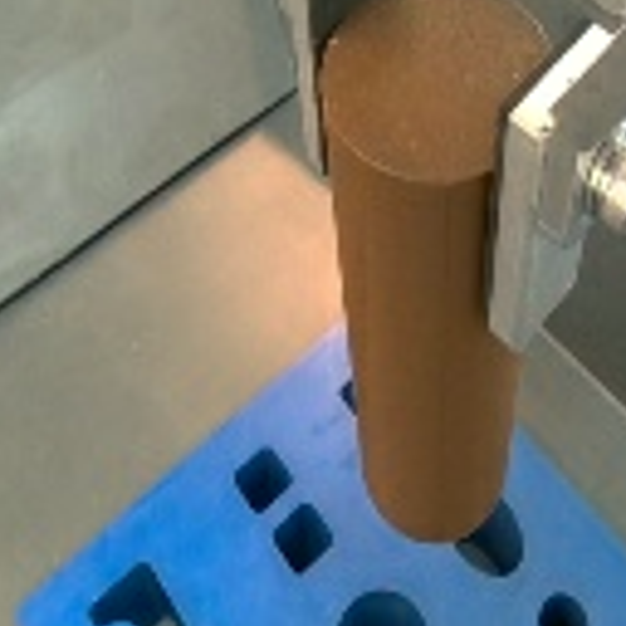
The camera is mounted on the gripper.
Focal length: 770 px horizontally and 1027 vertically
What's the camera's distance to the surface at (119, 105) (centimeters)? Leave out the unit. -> 55.9
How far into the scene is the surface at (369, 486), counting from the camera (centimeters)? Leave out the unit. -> 19.0
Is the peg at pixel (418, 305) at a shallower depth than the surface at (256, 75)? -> yep
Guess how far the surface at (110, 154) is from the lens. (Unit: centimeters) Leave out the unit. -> 55.6
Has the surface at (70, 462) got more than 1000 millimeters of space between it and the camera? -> nope
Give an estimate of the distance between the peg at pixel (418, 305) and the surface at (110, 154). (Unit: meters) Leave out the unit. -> 0.458
